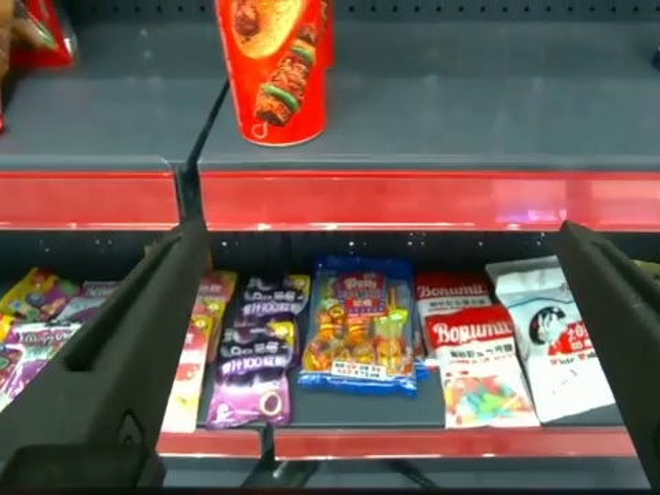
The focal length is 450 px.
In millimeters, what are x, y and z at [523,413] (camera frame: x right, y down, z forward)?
(261, 224, 590)

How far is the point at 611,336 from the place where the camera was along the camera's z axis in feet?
0.323

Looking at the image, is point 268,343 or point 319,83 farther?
point 268,343

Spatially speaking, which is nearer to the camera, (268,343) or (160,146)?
(160,146)

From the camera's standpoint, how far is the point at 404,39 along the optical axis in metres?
0.477

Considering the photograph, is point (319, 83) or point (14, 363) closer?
point (319, 83)

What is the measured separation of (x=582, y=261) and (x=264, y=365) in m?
0.575

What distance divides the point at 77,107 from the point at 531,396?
62.7cm

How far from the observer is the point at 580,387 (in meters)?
0.599

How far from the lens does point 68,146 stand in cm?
33.5

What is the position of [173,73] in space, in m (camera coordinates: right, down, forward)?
(-0.142, -0.159, 0.421)

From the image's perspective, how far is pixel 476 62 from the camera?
0.427m

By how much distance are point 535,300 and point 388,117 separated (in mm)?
449

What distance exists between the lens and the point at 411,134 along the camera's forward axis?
32.9 cm

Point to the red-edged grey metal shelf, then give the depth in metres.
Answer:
(464, 200), 0.299 metres

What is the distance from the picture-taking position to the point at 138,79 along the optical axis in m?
0.417

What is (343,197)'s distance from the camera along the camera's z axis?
302mm

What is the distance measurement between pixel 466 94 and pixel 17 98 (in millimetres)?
386
